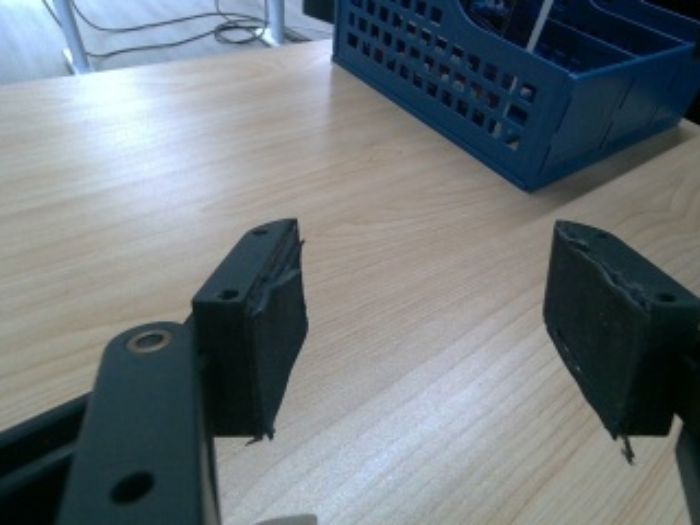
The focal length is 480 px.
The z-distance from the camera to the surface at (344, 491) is 7 in.
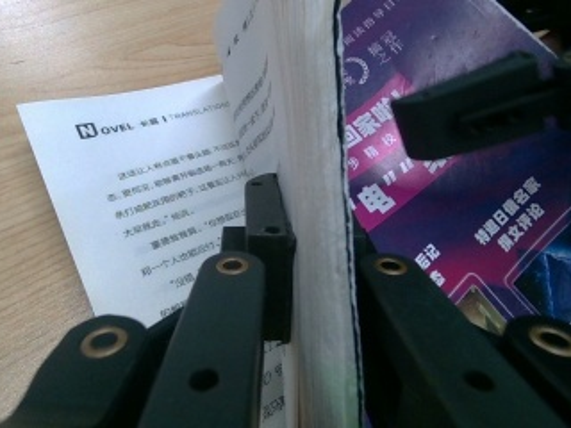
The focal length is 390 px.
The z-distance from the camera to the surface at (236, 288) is 3 in.
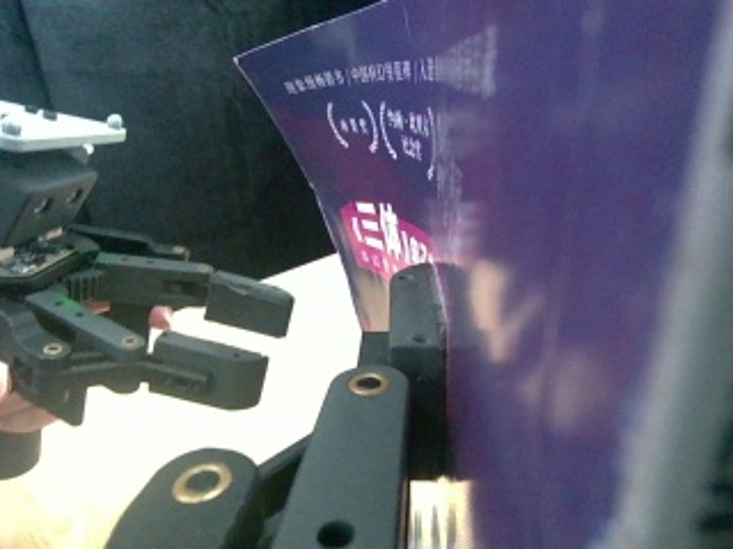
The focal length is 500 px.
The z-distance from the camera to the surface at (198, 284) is 10 in.
